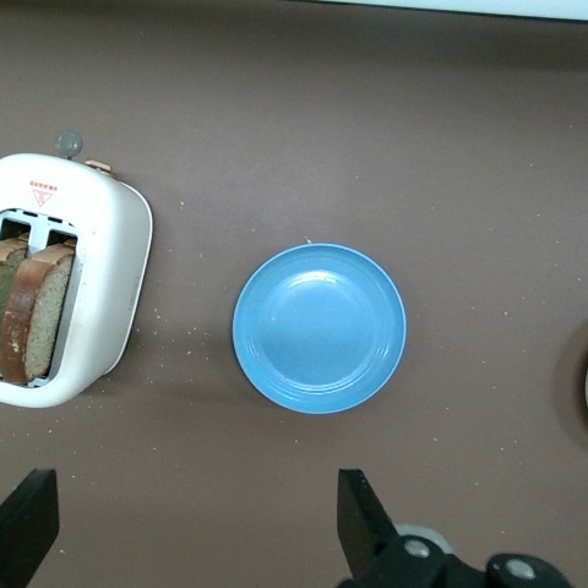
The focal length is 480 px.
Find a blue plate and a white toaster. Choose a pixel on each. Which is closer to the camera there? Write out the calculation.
Blue plate: pixel (319, 317), depth ≈ 56.1 cm
White toaster: pixel (55, 199), depth ≈ 40.0 cm
Depths: 40.0 < 56.1
Closer: white toaster
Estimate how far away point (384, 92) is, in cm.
54.5
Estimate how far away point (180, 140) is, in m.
0.552
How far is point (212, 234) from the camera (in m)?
0.561
